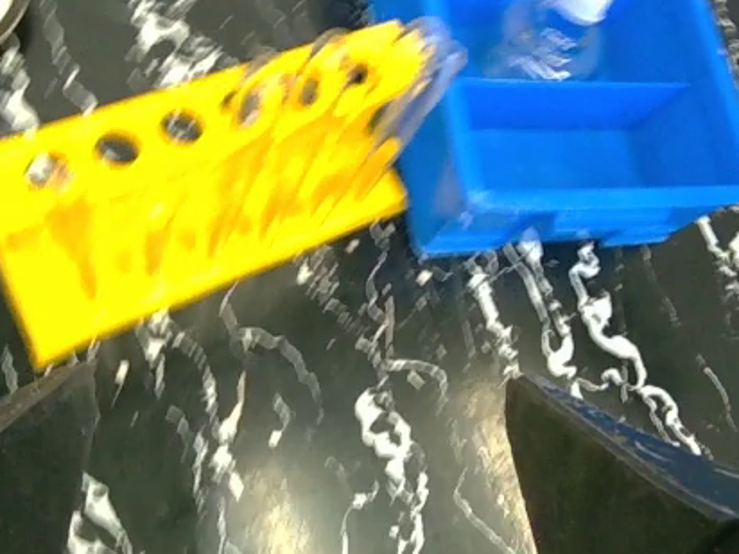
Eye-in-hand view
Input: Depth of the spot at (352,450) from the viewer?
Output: Estimated at 390 mm.
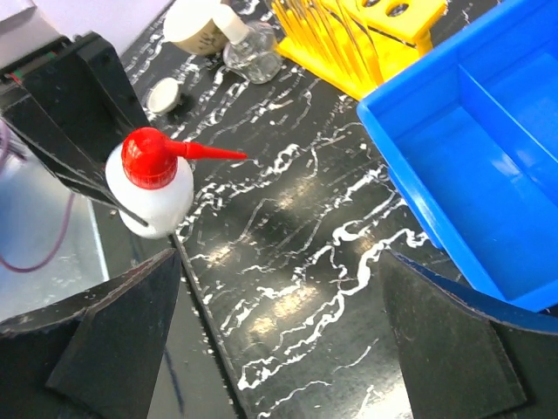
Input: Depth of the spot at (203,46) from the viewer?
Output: Estimated at 532 mm.
